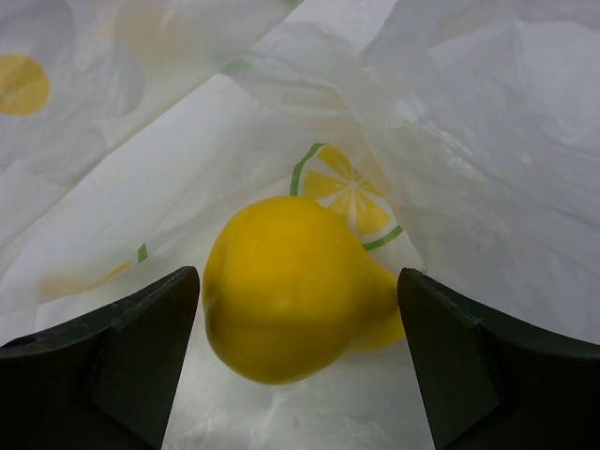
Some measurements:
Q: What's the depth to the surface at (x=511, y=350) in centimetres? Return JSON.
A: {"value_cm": 6.9}
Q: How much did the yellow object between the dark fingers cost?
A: The photo can't tell me what the yellow object cost.
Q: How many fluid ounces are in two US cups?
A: Two US cups hold 16 US fluid ounces.
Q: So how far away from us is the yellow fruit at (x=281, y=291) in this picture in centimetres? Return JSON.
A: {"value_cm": 12.2}
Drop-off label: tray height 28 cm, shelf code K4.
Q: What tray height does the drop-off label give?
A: The label gives a tray height of 28 cm.
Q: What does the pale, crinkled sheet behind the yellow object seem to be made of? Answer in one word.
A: Plastic
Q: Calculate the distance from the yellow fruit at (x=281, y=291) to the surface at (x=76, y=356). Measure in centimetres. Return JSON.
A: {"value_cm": 6.4}
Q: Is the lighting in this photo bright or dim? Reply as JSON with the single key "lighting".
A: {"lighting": "dim"}
